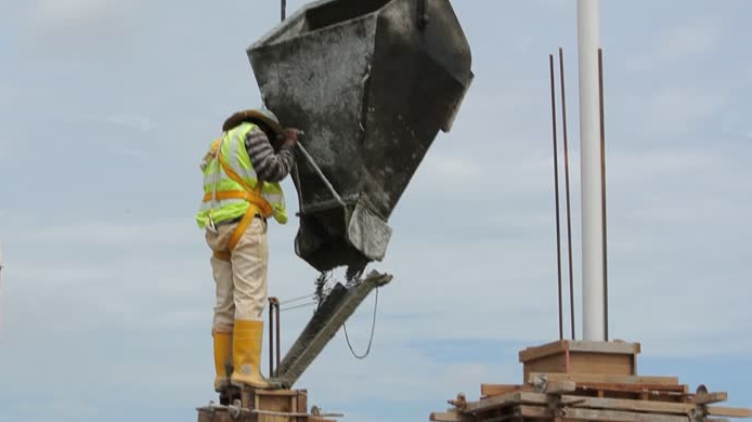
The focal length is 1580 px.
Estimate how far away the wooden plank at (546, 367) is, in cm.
1314.1
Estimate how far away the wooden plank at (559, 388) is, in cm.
1234.4
